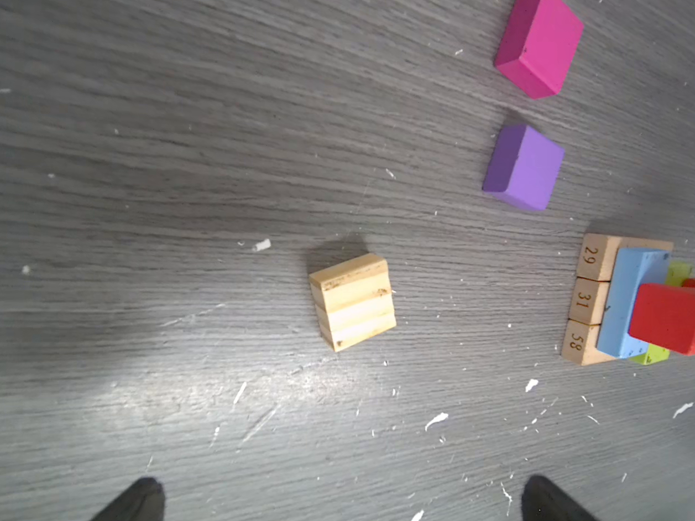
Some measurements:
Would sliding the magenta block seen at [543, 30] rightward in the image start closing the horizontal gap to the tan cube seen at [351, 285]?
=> no
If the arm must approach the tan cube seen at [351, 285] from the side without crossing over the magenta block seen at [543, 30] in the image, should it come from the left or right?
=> left
